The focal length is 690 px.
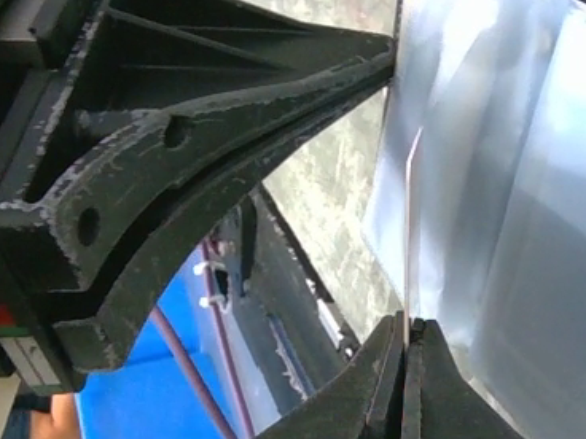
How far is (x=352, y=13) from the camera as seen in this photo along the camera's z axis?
0.256m

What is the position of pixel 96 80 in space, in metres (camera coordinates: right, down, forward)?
(-0.046, -0.033, 0.180)

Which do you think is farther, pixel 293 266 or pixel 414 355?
pixel 293 266

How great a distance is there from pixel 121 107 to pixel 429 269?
8.7 centimetres

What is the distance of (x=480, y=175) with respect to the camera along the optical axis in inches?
5.89

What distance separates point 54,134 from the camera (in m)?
0.155

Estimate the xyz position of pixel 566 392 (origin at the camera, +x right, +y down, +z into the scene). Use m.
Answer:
(0.055, 0.035, 0.132)

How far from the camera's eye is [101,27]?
0.186 metres

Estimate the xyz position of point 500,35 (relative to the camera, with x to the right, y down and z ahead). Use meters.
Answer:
(0.043, -0.038, 0.139)

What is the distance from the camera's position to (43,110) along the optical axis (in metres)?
0.159

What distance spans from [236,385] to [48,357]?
385mm

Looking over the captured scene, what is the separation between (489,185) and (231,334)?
0.418 m

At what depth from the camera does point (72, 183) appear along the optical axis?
0.142 meters

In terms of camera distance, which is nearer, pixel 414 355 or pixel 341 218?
pixel 414 355

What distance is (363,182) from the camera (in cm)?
26.9

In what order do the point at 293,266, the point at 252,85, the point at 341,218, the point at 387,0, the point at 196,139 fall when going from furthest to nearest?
the point at 293,266, the point at 341,218, the point at 387,0, the point at 252,85, the point at 196,139

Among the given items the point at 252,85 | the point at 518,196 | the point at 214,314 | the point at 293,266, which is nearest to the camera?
the point at 518,196

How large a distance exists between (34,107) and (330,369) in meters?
0.215

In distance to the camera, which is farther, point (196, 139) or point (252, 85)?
point (252, 85)

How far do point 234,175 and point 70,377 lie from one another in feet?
0.206

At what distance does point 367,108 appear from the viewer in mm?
254

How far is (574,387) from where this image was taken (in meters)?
0.130

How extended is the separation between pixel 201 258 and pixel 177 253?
0.419m
